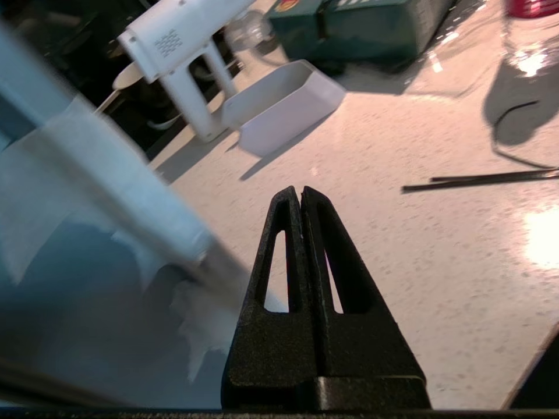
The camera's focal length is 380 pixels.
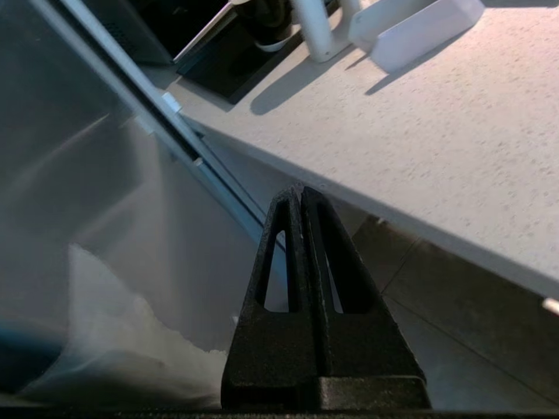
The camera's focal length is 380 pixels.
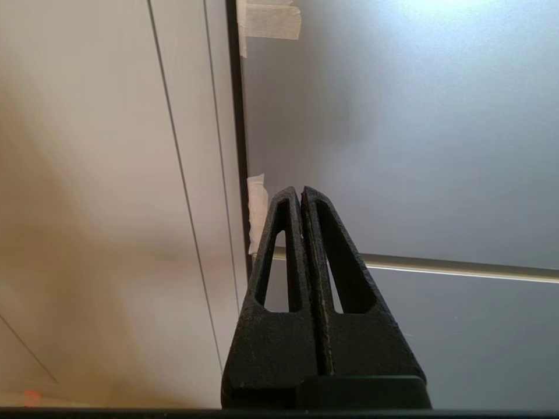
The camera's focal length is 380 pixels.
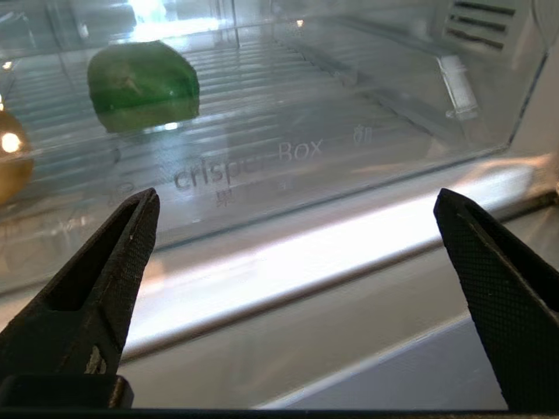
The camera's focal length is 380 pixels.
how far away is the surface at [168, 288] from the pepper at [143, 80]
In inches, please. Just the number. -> 5.8
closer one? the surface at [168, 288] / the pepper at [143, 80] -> surface at [168, 288]
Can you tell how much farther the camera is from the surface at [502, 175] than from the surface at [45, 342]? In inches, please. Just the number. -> 8.5
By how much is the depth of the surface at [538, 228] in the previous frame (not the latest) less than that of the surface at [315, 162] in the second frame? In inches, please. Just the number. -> 5.1
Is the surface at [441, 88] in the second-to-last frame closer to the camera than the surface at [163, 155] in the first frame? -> yep
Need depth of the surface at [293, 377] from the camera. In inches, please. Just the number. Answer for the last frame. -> 8.8
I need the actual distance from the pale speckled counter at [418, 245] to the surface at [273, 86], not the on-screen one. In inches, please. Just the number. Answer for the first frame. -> 13.5
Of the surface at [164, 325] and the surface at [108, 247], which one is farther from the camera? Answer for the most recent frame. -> surface at [164, 325]
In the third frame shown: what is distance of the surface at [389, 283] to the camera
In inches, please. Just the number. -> 15.6
